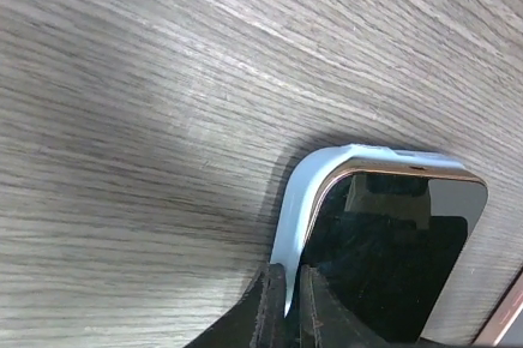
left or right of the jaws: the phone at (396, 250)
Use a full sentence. From the hand's current position, the phone at (396, 250) is to the right.
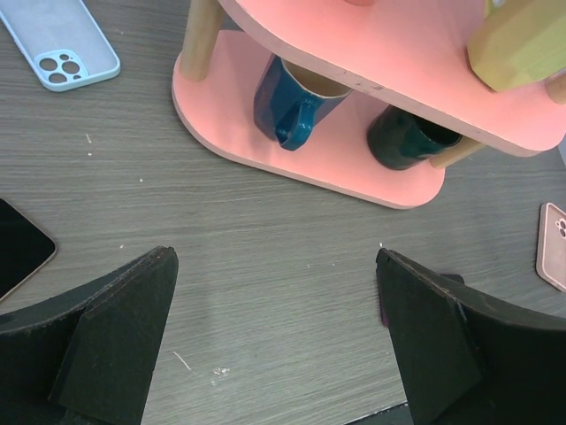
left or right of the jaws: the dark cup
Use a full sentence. From the hand's current position, the dark cup is to the right.
